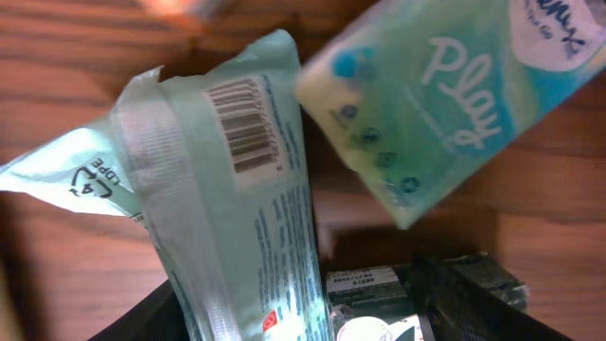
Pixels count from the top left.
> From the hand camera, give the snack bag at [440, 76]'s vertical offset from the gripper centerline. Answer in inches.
2.4 up
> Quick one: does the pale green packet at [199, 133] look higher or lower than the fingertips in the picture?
higher
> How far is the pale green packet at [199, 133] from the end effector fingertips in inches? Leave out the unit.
2.1
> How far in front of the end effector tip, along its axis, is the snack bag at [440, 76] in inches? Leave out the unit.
0.5
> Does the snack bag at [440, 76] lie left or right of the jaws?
right
